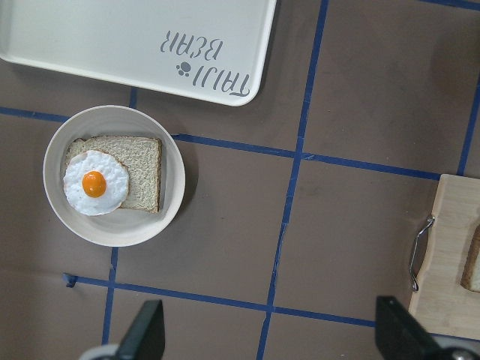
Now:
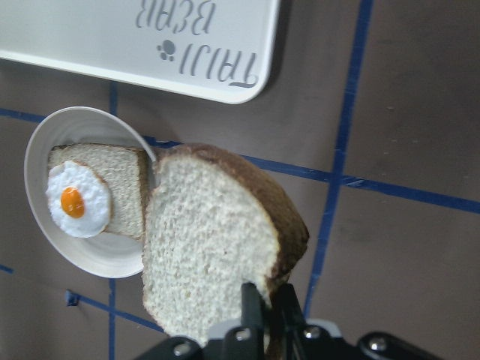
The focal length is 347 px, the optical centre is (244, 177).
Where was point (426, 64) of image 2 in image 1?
[346, 86]
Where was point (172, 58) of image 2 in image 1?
[187, 74]
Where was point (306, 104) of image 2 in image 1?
[280, 108]
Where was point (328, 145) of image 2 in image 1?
[293, 134]
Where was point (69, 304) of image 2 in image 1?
[67, 284]
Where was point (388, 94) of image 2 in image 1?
[327, 102]
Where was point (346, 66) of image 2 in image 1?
[303, 86]
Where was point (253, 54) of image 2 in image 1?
[247, 75]
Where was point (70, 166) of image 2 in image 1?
[93, 154]
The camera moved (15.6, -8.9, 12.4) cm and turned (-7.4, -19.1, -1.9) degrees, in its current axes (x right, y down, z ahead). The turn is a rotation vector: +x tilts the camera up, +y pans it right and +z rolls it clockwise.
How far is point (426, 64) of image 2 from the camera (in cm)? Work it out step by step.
Same point in image 1: (346, 86)
Lens distortion: small
Corrected for the turn = (346, 86) rotated by (7.4, 19.1, 1.9) degrees = (506, 20)
Disparity in x = 506 - 426 = 80 px
Pixels from centre = 506 - 244 = 262 px
Depth = (focal length * move right - pixels from centre * move ahead) / disparity = (347 * 15.6 - 262 * 12.4) / 80 = (5413.2 - 3248.8) / 80 = 2164.4 / 80 = 27.1 cm
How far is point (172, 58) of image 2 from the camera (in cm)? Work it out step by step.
Same point in image 1: (187, 74)
Lens distortion: small
Corrected for the turn = (187, 74) rotated by (7.4, 19.1, 1.9) degrees = (308, 22)
Disparity in x = 308 - 172 = 136 px
Pixels from centre = 308 - 244 = 64 px
Depth = (focal length * move right - pixels from centre * move ahead) / disparity = (347 * 15.6 - 64 * 12.4) / 136 = (5413.2 - 793.6) / 136 = 4619.6 / 136 = 34.0 cm
